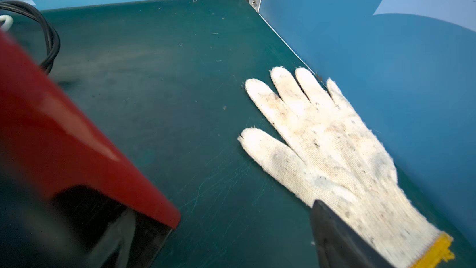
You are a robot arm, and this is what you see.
measured depth of the white work glove seen at x=325, y=146 (inches) = 8.7
lateral correction for the white work glove seen at x=325, y=146 (inches; count right as positive) = 4.8
